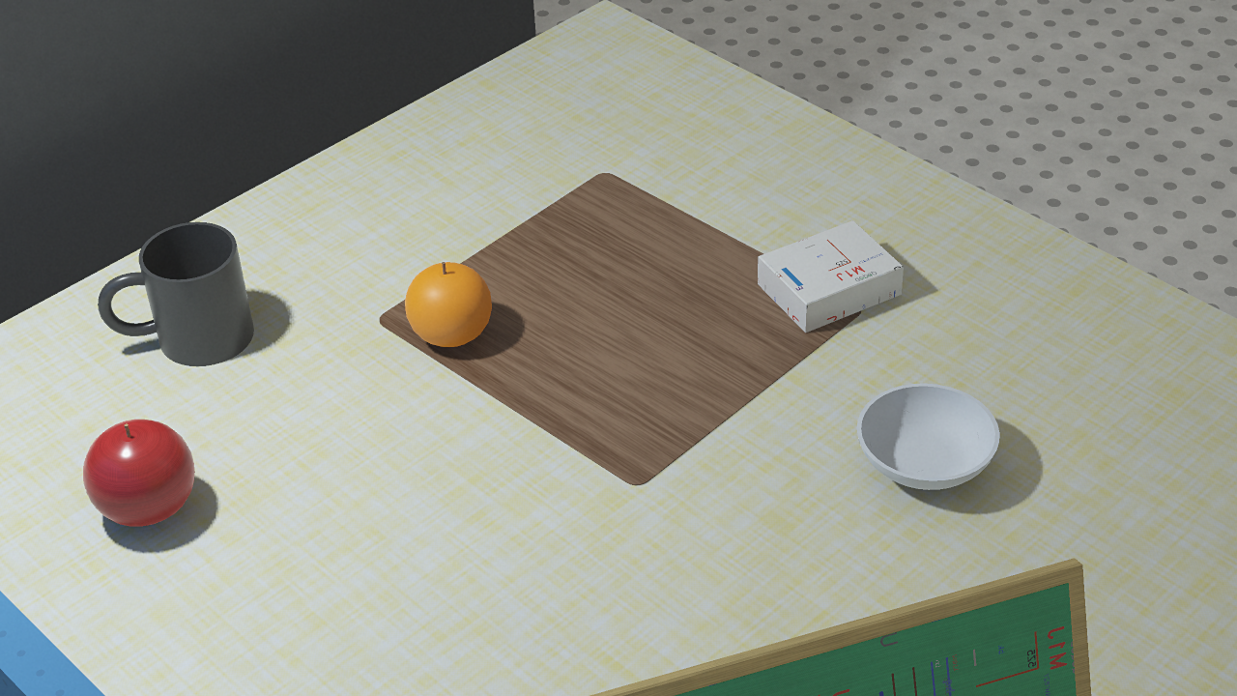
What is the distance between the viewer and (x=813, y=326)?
57.15 inches

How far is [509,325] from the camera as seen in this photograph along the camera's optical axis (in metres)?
1.472

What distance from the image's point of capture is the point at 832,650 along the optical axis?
3.210 feet

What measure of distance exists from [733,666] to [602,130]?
78.4 centimetres

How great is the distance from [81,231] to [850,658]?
3.050 ft

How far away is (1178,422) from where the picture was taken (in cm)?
136.7

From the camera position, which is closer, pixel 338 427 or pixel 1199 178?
pixel 338 427

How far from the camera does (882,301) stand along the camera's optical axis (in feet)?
4.840

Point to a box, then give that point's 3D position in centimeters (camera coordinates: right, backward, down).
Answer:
(829, 275), at (15.9, -145.8, -5.4)

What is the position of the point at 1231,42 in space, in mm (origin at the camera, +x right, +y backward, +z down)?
(932, -2947, -465)

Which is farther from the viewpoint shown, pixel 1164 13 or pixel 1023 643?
pixel 1164 13

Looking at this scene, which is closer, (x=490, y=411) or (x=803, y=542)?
(x=803, y=542)

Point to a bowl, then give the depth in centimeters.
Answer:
(928, 435), 136.1 centimeters

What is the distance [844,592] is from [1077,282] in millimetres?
371

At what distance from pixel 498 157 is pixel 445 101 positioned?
0.330 feet

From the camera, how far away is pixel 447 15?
1.860 meters

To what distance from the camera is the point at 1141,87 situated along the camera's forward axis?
2.864 meters

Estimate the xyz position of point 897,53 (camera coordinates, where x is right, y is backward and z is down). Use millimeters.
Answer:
(425, -2956, -448)

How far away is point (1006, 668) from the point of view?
101.2cm
